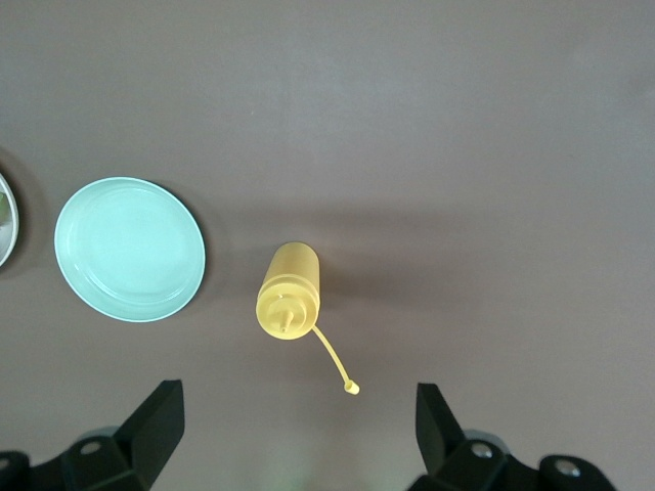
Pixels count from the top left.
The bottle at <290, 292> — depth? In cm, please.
About 38.7 cm
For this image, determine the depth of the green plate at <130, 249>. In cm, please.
About 53.9 cm
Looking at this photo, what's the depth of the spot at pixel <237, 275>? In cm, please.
About 55.6 cm
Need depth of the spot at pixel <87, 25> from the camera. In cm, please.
About 47.7 cm
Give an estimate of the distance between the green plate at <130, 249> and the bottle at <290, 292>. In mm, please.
About 281 mm
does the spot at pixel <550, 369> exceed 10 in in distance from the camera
Yes
